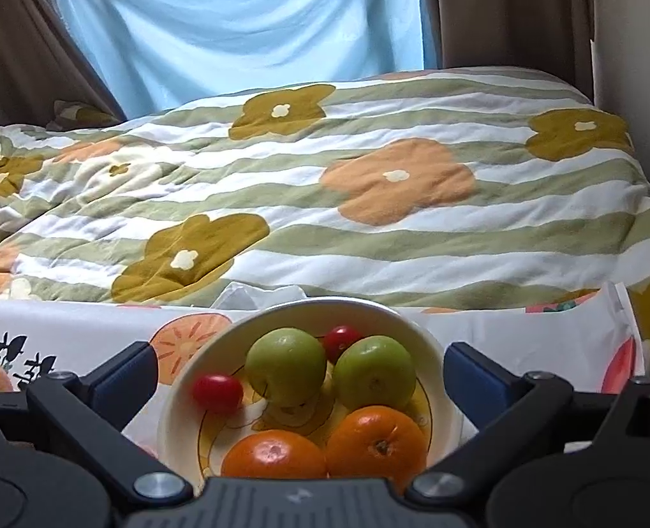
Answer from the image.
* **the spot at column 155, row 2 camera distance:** 1431 mm
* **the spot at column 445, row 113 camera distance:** 1024 mm
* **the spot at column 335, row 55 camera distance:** 1516 mm
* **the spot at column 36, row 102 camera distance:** 1612 mm
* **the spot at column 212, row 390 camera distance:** 329 mm
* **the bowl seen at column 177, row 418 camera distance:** 316 mm
